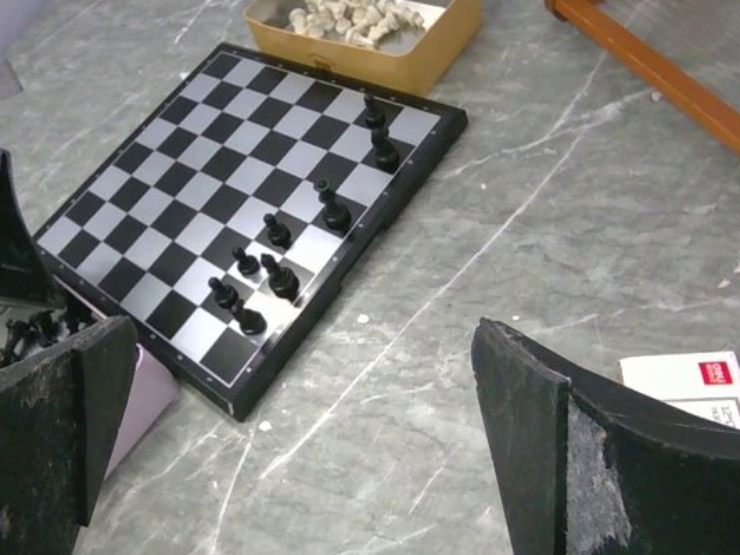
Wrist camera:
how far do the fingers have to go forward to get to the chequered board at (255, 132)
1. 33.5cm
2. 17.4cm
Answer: 1
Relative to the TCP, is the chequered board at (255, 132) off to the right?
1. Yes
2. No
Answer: 2
